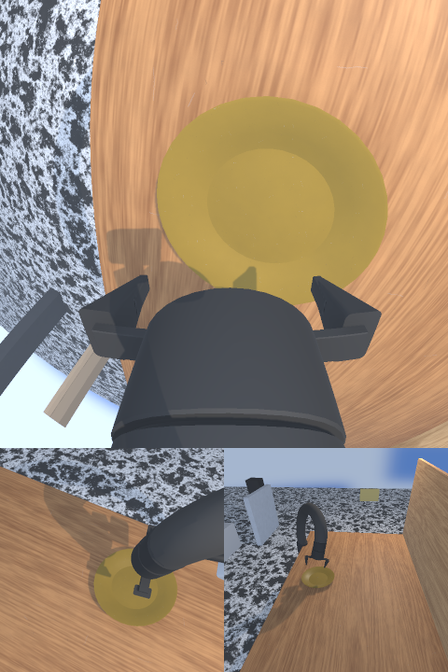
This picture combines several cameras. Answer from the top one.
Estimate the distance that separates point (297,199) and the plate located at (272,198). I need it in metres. ~0.022 metres.
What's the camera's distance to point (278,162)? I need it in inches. ~8.5 inches.
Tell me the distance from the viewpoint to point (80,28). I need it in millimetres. ~760 millimetres.
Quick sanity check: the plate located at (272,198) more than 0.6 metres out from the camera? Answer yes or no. No.
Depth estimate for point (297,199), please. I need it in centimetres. ~22.8 centimetres.
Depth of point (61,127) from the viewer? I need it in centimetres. ~102.4 centimetres.
